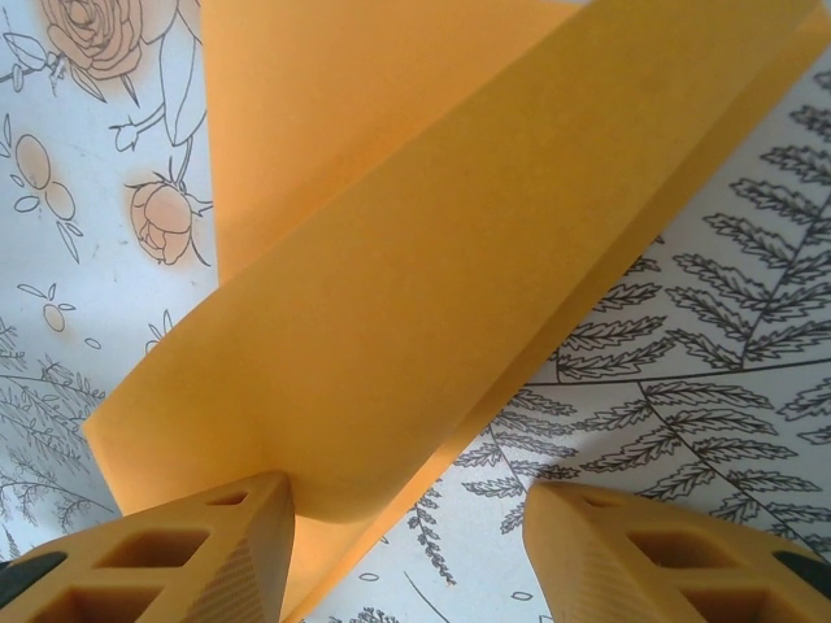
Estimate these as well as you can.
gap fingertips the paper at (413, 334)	35 mm
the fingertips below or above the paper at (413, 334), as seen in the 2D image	below
